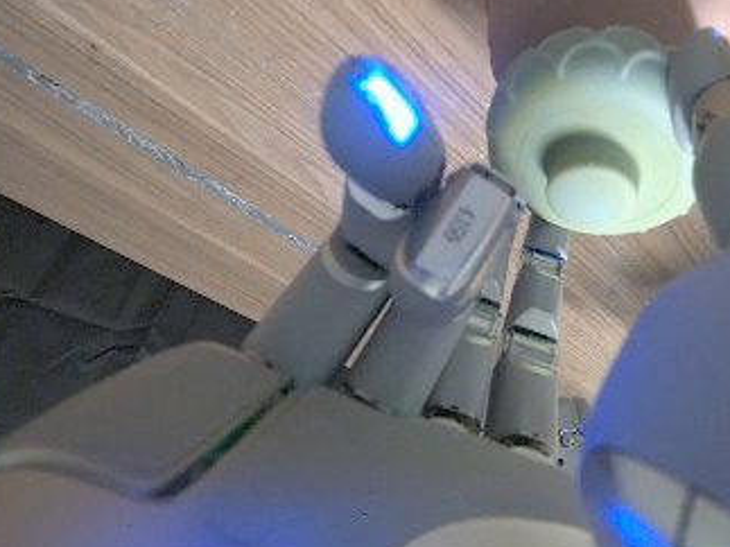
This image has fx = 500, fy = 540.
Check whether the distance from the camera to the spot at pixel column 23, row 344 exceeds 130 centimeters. nope
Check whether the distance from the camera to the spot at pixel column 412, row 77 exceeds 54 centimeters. nope
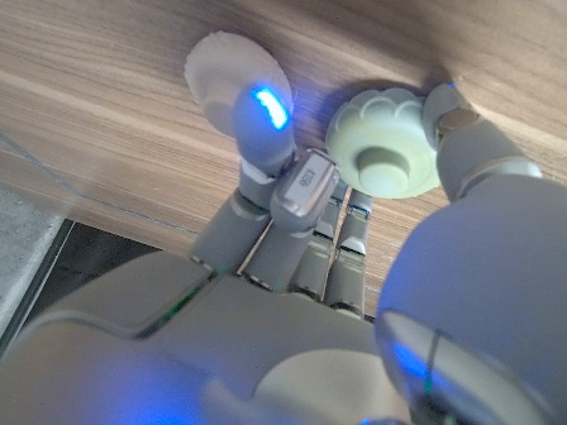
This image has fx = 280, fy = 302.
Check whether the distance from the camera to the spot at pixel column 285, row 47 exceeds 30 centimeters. nope
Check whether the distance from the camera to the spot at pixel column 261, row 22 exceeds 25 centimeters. nope
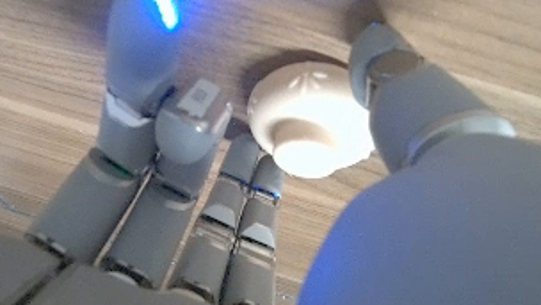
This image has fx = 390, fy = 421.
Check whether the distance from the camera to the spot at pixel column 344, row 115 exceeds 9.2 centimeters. yep
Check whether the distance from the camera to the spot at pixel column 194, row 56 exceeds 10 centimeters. yep
